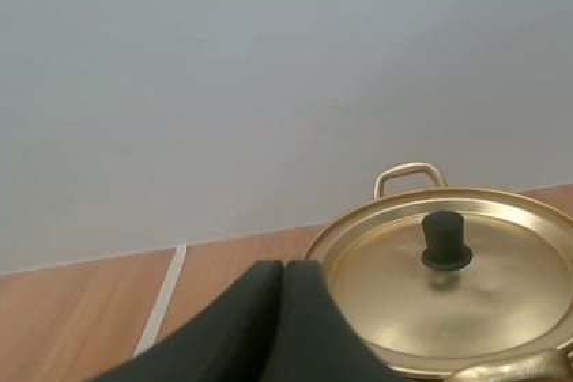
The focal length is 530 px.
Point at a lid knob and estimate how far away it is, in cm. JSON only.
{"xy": [445, 253], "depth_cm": 28.9}
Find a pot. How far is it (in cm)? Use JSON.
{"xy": [477, 290], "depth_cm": 27.1}
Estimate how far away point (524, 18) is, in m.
0.453
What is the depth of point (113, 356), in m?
0.378
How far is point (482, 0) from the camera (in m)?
0.445
